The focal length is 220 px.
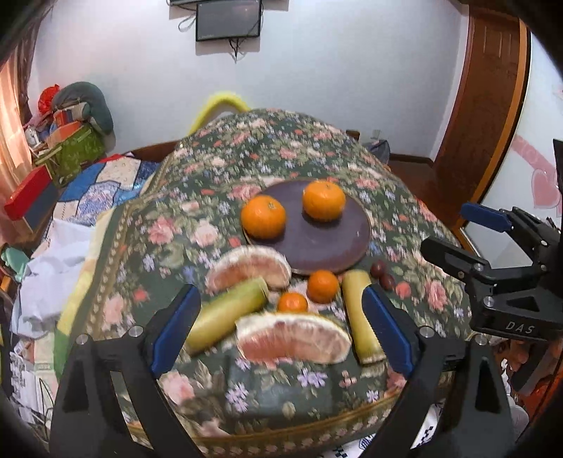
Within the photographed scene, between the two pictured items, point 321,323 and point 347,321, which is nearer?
point 321,323

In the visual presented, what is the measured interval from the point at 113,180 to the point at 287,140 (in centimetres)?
73.0

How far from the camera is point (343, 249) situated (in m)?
0.30

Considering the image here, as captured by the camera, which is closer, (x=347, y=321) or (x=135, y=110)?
(x=347, y=321)

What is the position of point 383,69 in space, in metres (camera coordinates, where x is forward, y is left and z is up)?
(1.211, -0.791, 1.229)

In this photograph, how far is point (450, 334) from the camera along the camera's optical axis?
0.678 feet

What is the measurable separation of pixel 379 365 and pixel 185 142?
0.77 meters

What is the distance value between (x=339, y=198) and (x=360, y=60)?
153.3 centimetres

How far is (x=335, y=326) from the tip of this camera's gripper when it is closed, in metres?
0.10

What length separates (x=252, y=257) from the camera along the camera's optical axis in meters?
0.25

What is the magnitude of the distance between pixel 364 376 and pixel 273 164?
0.46 m

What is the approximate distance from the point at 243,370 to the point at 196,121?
1.53 meters

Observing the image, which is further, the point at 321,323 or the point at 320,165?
the point at 320,165

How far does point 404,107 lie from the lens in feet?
4.86

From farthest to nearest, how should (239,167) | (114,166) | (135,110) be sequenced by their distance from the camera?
(135,110), (114,166), (239,167)

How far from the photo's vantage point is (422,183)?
5.498 feet

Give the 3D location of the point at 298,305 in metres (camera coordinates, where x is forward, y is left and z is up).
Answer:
(0.215, -0.017, -0.081)

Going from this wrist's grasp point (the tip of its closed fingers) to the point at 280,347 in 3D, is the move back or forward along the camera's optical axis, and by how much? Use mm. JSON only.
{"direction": "forward", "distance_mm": 54}

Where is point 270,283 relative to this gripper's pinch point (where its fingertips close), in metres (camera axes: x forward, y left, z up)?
(0.112, 0.013, -0.030)

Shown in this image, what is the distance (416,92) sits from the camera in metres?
1.37

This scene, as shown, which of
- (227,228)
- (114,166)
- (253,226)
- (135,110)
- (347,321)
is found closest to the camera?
(347,321)

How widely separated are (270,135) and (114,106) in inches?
54.08

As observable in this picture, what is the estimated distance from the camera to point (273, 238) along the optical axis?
0.31m

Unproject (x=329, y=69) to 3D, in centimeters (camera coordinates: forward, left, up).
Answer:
(120.2, -33.5, 111.2)

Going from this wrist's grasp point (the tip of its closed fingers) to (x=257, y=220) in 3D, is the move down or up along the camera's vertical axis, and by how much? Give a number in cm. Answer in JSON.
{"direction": "up", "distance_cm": 4.3}

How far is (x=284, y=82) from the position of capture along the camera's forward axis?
1246mm

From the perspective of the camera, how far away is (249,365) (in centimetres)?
18.0
